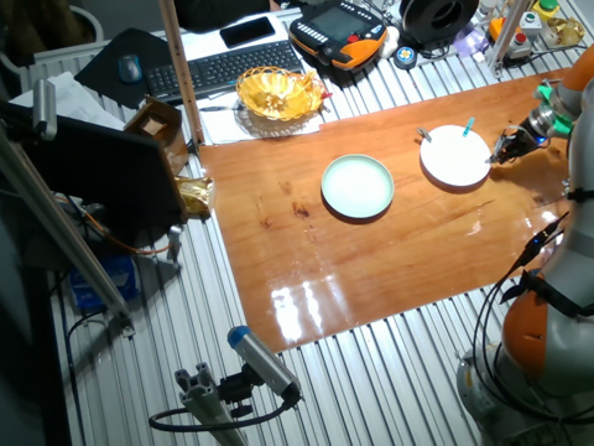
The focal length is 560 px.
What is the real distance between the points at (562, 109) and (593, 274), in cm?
54.3
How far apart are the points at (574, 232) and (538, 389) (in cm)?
28.8
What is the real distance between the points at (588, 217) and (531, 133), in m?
0.534
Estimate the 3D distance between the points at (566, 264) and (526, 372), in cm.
20.1
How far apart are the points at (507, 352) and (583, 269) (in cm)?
19.5
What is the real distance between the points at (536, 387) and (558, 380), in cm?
4.6
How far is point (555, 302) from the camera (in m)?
0.963
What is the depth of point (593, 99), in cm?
108.9
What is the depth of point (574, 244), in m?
0.967
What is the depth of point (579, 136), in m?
0.946
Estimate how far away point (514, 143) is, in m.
1.484
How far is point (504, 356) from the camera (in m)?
1.003
